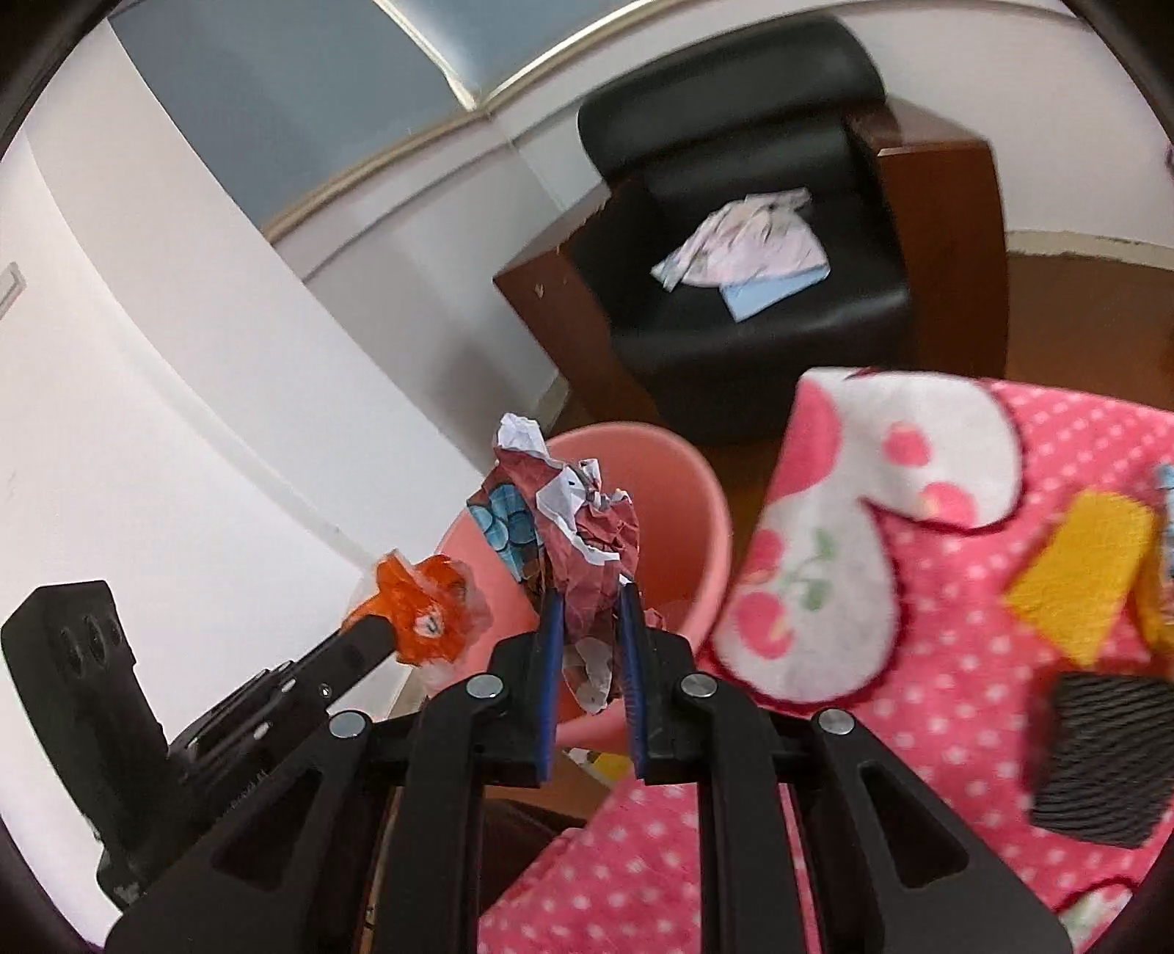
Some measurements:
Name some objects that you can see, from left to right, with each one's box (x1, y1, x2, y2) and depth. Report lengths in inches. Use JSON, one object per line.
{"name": "pink plastic bucket", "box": [438, 422, 732, 753], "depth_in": 12.0}
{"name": "black leather armchair", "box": [497, 16, 1007, 444], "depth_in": 28.1}
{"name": "light pink cloth", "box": [652, 189, 828, 291], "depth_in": 26.9}
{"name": "light blue cloth", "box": [721, 265, 830, 321], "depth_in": 25.7}

